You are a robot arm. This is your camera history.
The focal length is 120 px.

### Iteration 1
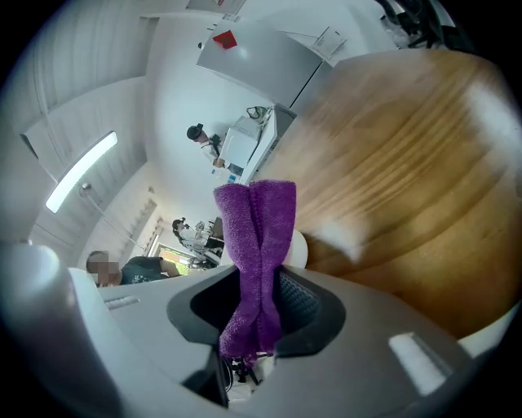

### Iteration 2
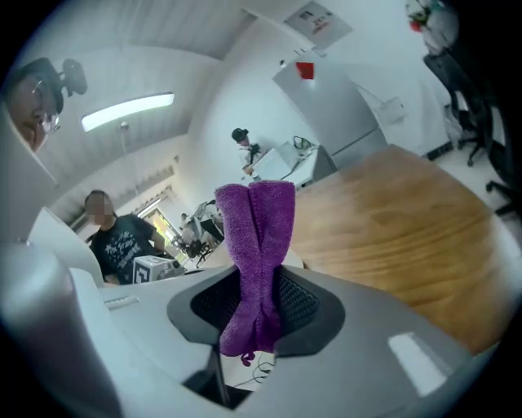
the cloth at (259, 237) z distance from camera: 0.097 metres
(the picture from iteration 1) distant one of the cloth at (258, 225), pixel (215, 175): pixel (215, 175)
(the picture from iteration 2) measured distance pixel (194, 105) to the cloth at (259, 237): 3.175 metres
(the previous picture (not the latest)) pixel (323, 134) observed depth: 0.222 metres
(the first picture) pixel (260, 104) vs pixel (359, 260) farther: pixel (260, 104)
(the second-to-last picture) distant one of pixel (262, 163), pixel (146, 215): pixel (146, 215)
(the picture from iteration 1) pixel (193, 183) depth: 2.474 metres
